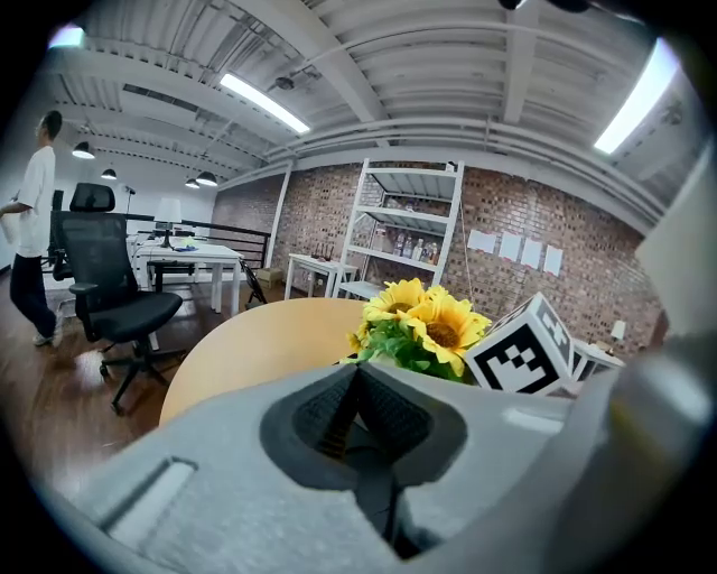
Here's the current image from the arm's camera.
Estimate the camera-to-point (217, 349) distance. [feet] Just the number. 0.9
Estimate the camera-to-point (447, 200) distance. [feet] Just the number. 5.8
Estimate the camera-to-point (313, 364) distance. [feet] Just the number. 1.1
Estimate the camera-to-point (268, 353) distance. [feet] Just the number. 1.0
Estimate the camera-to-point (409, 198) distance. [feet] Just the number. 6.7
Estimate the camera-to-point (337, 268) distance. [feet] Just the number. 6.3
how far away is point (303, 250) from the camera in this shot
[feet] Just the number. 9.8
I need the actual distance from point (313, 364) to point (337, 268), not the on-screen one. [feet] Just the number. 5.4
